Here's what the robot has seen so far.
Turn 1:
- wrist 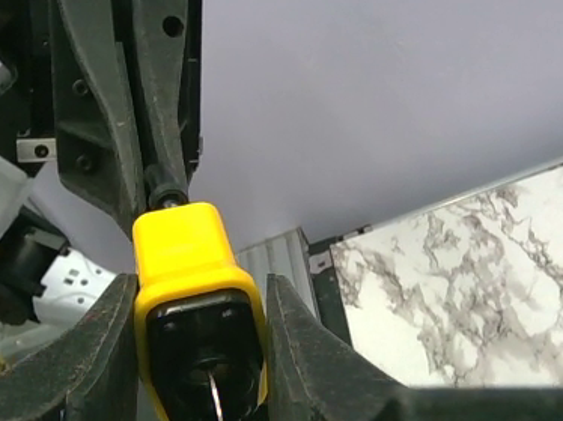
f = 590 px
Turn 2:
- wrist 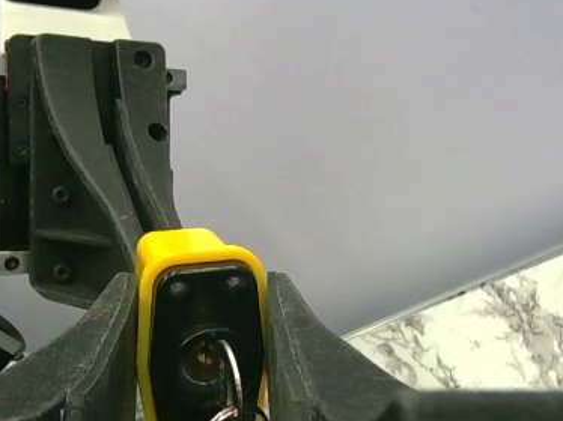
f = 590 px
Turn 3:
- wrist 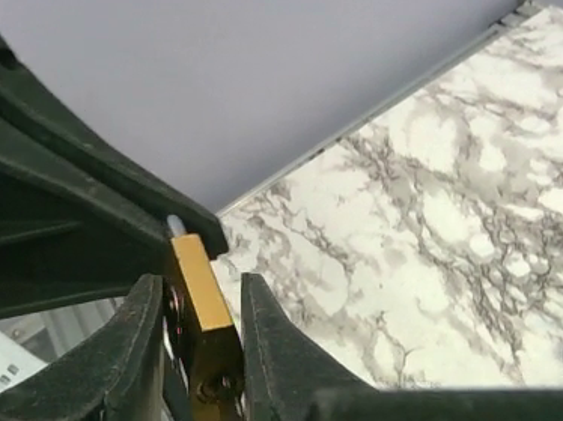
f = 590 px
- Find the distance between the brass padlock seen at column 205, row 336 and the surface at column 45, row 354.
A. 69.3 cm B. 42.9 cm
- A.
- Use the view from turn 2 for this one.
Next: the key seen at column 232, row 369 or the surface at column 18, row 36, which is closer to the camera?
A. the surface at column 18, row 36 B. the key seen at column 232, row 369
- B.
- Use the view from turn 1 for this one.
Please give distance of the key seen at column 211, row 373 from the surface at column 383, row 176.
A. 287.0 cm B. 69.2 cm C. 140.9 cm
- B.
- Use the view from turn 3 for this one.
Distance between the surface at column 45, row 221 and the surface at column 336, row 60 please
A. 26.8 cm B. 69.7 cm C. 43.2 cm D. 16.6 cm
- B.
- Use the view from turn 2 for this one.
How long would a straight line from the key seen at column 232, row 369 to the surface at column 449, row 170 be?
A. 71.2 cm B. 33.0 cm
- A.
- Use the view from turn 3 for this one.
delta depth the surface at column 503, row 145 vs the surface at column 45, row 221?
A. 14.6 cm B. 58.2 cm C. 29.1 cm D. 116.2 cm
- B.
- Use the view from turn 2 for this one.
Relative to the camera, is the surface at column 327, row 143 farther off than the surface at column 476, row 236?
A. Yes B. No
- B.
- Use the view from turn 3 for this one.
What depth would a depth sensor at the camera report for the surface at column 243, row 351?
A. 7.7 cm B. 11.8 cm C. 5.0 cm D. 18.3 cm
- B.
